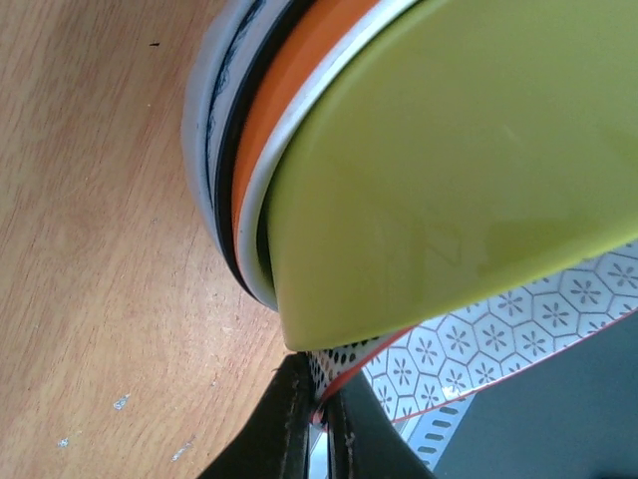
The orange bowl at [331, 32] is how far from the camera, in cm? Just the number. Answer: 6.9
